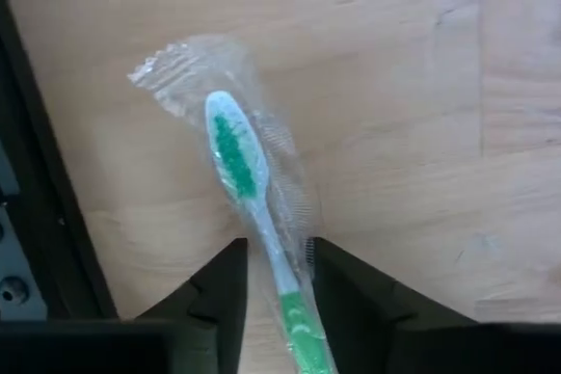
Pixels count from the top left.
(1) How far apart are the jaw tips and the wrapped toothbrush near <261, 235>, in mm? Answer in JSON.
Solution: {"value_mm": 13}
